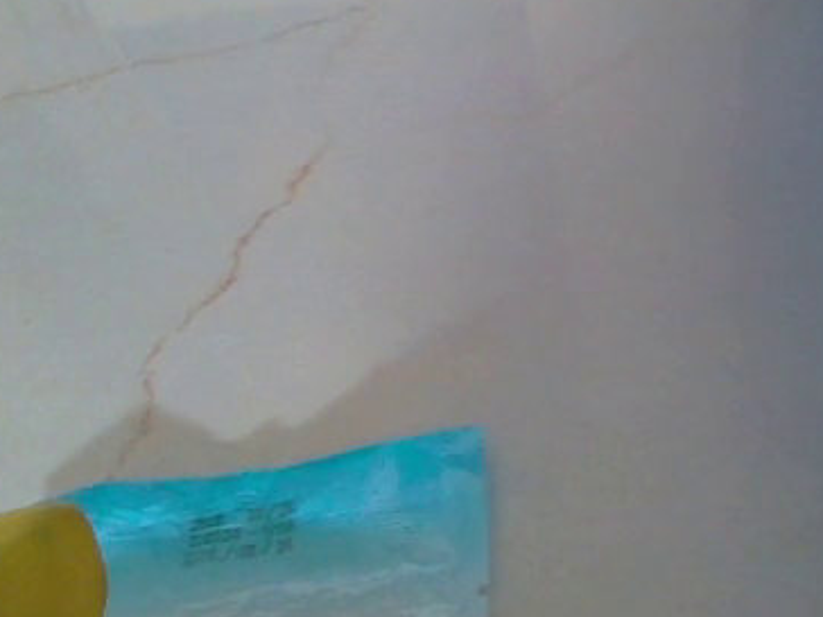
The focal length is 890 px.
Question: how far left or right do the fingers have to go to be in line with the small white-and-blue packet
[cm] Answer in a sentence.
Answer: The side offset from the fingertips to the small white-and-blue packet works out to 4.2 cm left.

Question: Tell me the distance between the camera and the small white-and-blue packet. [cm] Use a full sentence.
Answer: The distance from the camera to the small white-and-blue packet comes out to 15.5 cm.

